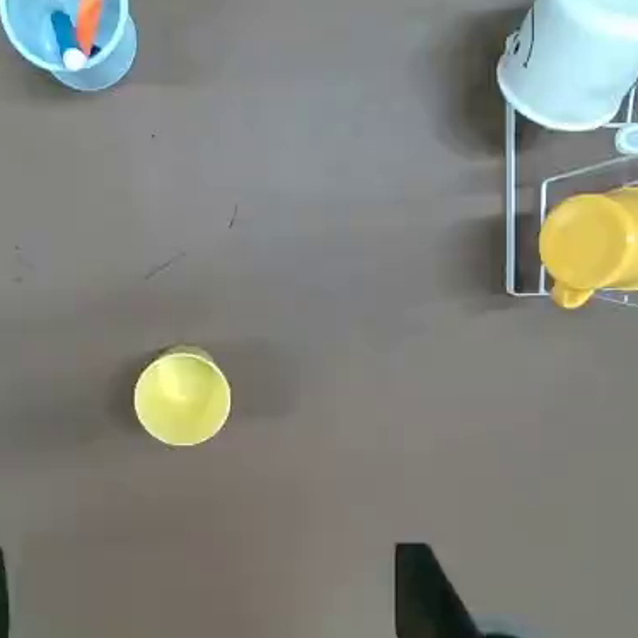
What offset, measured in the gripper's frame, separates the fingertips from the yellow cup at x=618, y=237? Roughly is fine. 0.25 m to the right; 0.07 m up; 0.28 m forward
